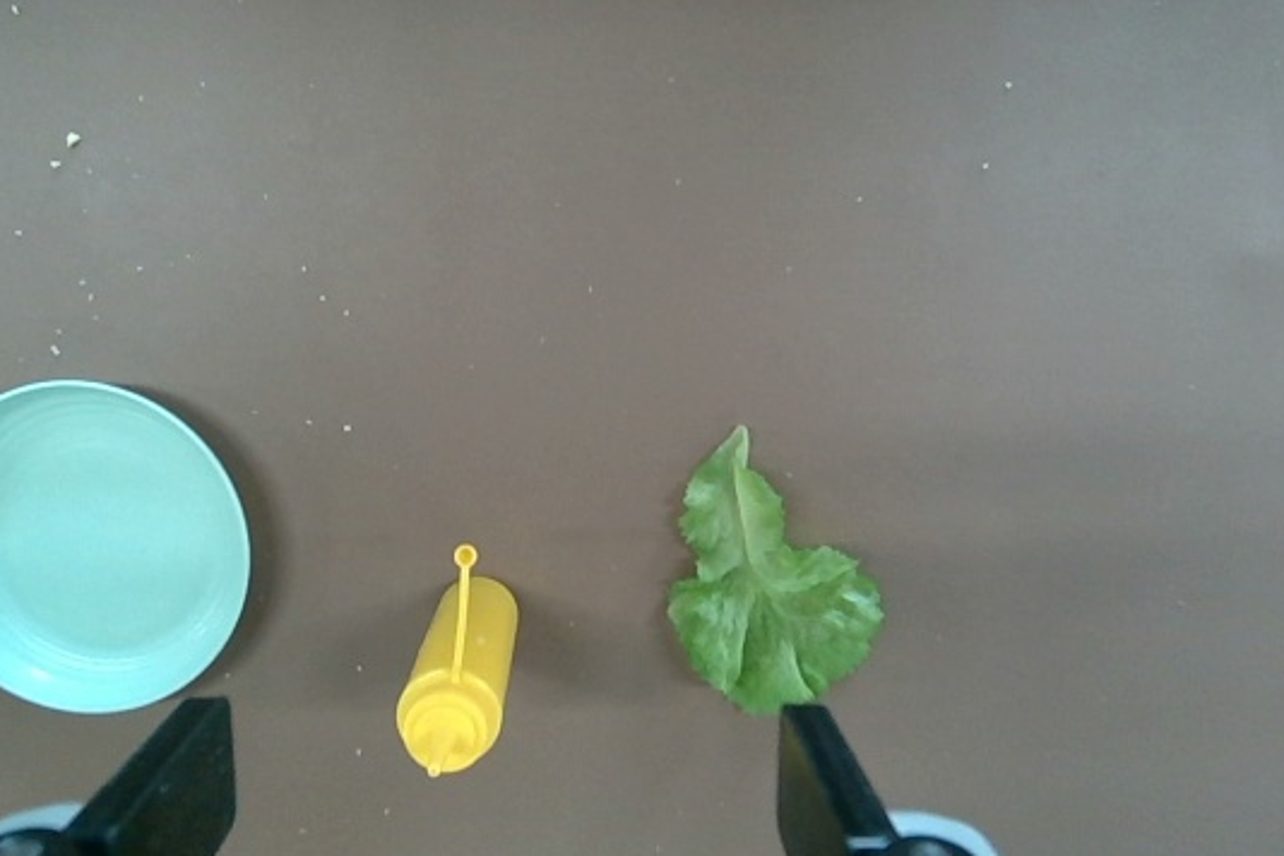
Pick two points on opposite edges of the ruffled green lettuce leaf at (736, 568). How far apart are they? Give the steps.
Actual size: about 14.0 cm
Opposite edges: (683, 507), (833, 682)
Size in the image = sqrt((833 - 683)^2 + (682 - 507)^2) = 230 px
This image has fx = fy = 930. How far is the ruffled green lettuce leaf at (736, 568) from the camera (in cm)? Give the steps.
Distance from the camera = focal length * actual size / size in the image = 930 * 14.0 / 230 = 56.6 cm
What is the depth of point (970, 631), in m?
0.56
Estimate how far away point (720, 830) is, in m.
0.57
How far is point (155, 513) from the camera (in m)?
0.55
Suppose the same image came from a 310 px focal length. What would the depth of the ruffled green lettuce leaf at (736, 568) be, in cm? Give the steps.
Distance from the camera = focal length * actual size / size in the image = 310 * 14.0 / 230 = 18.9 cm
